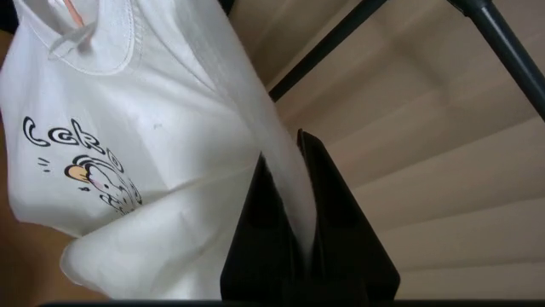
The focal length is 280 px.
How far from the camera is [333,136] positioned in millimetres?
728

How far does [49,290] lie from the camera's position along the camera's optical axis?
0.832m

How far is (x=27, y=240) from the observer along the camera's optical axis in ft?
2.754

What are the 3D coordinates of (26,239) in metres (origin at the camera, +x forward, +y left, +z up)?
(0.840, 0.766, -0.264)

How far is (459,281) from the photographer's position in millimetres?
810

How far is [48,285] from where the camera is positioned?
83.5cm

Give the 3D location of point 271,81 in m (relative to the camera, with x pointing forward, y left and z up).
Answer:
(0.726, -0.003, 0.197)

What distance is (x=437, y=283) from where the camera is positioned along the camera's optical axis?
865 millimetres

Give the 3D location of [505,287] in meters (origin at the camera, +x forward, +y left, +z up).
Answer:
(0.719, -0.636, -0.358)

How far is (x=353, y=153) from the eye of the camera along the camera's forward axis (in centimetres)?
73.4

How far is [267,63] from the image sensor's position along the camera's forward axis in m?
0.703

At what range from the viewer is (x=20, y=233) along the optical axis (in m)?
0.837
